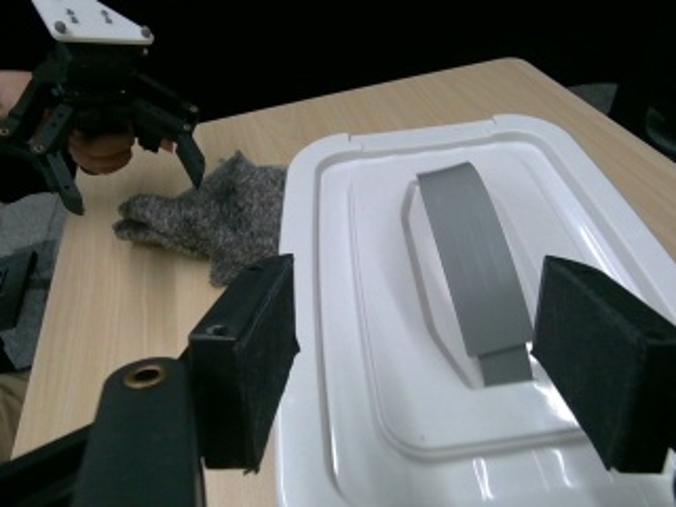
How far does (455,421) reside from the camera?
151 millimetres

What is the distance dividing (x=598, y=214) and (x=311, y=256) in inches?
5.50

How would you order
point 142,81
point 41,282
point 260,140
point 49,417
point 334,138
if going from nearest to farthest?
point 334,138
point 49,417
point 142,81
point 260,140
point 41,282

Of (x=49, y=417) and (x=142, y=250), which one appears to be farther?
(x=142, y=250)

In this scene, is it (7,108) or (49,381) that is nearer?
(49,381)

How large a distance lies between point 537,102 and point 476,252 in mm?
477

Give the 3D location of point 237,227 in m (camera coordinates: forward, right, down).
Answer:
(0.414, -0.088, -0.023)

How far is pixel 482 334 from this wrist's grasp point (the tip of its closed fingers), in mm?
59

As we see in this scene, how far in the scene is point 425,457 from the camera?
0.15 m

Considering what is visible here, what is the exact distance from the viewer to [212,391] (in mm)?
70

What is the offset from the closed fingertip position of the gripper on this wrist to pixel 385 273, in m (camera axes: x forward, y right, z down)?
(0.089, 0.004, 0.002)

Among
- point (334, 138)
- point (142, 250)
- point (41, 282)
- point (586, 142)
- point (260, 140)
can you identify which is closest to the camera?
point (334, 138)

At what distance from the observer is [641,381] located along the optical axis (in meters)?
0.07

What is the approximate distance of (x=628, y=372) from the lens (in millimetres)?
68

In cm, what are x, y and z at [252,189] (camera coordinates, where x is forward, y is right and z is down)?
(43.9, -8.0, -6.1)

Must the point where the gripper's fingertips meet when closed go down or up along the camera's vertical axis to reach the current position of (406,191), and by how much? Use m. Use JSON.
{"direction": "up", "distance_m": 0.040}

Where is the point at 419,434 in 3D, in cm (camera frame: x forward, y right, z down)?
(14.9, 2.7, 5.9)

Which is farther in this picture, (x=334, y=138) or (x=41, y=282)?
(x=41, y=282)

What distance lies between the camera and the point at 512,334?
154 millimetres

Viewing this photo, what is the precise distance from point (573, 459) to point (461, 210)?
0.305ft

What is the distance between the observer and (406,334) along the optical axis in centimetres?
17.7

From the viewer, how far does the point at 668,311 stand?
0.17 metres

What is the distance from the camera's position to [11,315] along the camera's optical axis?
51.69 inches

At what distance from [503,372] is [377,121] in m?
0.45

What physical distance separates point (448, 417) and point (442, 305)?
0.155 ft

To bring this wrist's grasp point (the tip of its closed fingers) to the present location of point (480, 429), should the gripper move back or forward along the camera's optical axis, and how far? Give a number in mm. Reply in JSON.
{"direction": "forward", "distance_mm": 36}

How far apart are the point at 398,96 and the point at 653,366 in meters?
0.58
